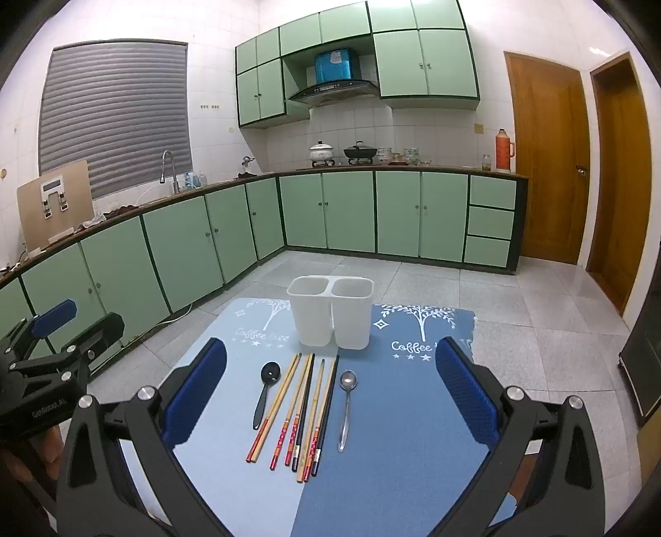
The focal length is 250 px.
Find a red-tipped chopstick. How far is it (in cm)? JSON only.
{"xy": [283, 433], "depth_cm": 30.3}
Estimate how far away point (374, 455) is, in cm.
26.6
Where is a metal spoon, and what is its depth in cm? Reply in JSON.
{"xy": [347, 379], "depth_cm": 39.2}
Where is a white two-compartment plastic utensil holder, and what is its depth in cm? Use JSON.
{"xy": [315, 297], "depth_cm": 42.8}
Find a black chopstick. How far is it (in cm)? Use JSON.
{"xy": [326, 409], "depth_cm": 34.5}
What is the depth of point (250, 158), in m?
2.401
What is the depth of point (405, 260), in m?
2.041
